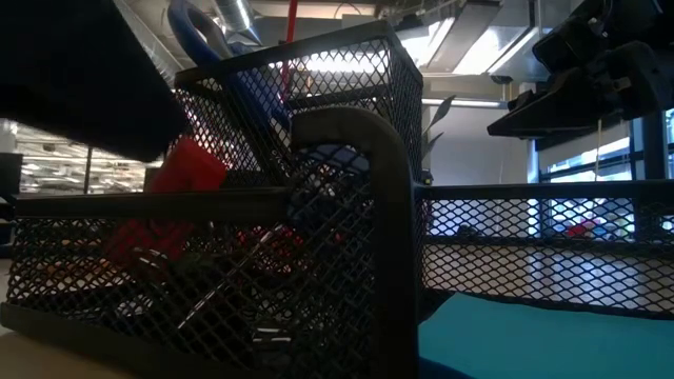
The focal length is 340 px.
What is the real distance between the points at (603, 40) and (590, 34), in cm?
1.4
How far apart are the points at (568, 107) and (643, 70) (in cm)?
6.8
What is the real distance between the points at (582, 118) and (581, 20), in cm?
10.0
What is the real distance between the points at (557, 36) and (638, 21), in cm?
8.8
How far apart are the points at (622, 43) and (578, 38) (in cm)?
7.6
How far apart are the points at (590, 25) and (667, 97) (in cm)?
14.8
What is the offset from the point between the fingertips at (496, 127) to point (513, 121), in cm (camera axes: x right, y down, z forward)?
0.7, -0.3, -2.2
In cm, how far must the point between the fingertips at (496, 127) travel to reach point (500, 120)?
2.5
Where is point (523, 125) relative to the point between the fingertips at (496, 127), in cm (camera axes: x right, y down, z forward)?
1.7, 0.2, -2.4
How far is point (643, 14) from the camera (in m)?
0.36
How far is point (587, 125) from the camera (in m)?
0.34
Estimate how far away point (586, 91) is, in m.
0.33
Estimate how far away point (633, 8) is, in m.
0.36
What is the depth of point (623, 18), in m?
0.37
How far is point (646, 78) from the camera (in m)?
0.29
